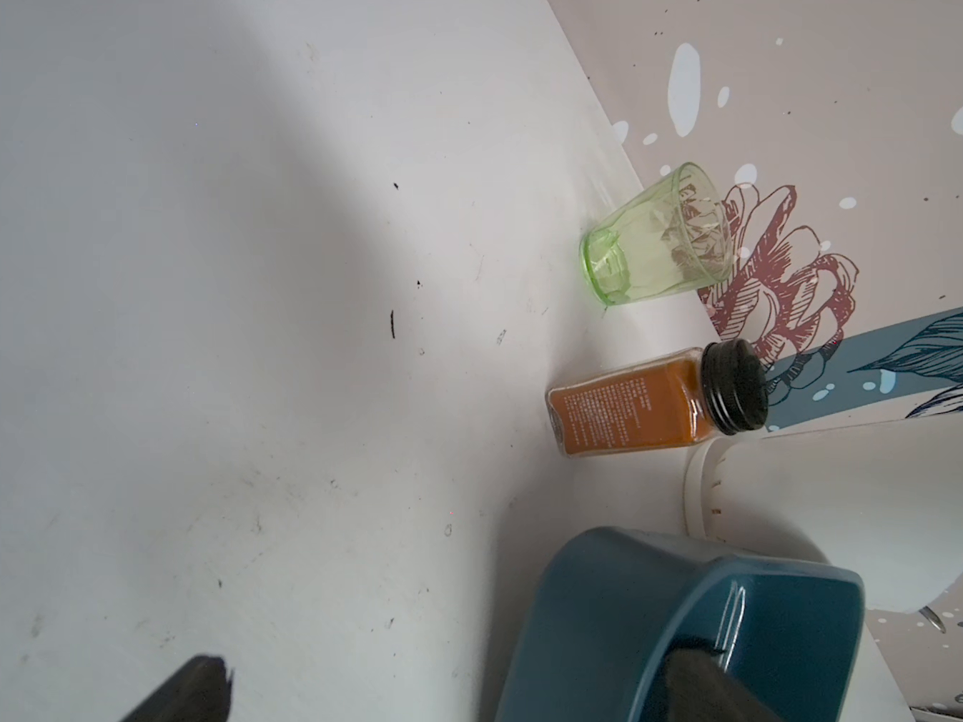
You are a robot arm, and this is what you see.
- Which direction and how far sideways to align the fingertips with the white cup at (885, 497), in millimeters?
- About 259mm to the right, I think.
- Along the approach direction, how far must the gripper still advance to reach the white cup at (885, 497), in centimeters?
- 16.8cm ahead.
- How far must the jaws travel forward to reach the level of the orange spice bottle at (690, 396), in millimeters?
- 149mm forward.
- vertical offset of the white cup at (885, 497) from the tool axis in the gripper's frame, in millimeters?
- You'd move 89mm down.
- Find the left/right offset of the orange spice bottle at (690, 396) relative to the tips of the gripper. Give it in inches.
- Approximately 4.6in to the right.
